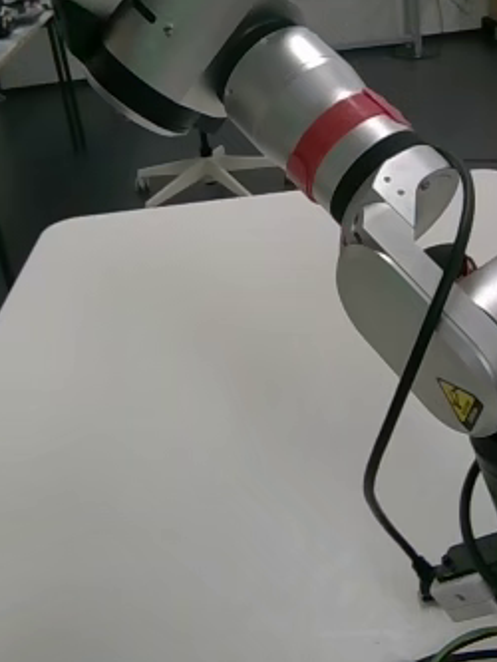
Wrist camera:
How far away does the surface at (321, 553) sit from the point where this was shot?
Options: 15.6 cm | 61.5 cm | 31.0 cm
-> 61.5 cm
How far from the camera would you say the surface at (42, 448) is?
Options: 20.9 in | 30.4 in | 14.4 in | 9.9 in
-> 30.4 in
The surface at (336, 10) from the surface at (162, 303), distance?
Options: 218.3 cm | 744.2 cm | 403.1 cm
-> 403.1 cm
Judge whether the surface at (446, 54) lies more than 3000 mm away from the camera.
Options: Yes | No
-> Yes
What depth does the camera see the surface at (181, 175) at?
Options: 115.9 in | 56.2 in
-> 115.9 in
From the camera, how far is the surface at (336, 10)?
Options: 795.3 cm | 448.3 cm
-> 448.3 cm
